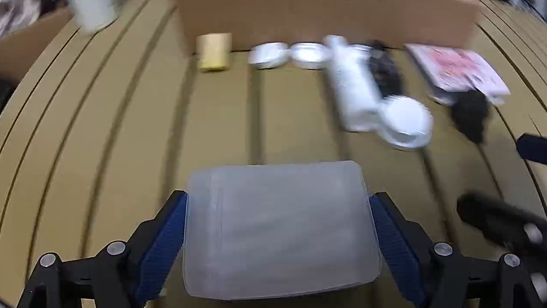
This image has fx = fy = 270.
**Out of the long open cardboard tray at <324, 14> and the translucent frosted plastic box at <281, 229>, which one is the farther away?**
the long open cardboard tray

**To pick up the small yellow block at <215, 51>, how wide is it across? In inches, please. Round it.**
1 in

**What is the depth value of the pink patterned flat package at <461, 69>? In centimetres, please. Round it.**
21 cm

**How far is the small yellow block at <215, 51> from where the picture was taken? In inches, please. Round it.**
9 in

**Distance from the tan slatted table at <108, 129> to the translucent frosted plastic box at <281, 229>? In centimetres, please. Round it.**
17 cm

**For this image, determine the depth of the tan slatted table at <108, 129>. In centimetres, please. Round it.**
19 cm

